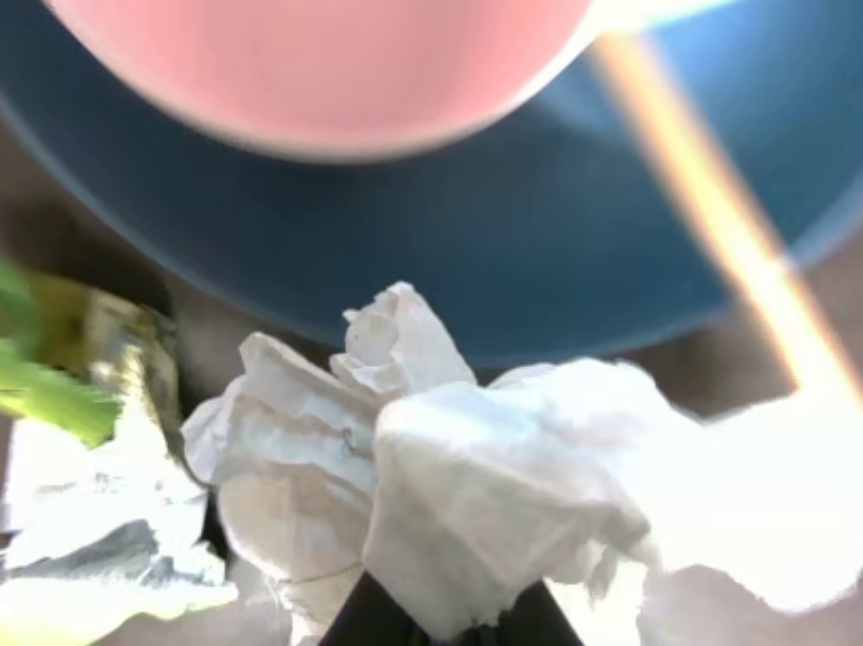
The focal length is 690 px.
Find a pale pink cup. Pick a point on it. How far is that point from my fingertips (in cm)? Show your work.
Where the fingertips would meet: at (435, 543), depth ≈ 9.5 cm
Pale pink cup: at (251, 56), depth ≈ 7.9 cm
Forward = object depth − fingertip depth = 7.9 − 9.5 = -1.6 cm
Right of the fingertips ≈ -2.1 cm
Down from the fingertips ≈ -6.2 cm
Total distance = √(forward² + right² + down²) = √((-1.6)² + (-2.1)² + (-6.2)²) = 6.7 cm
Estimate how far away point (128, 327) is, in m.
0.153
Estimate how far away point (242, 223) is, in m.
0.131
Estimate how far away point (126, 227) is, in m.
0.112
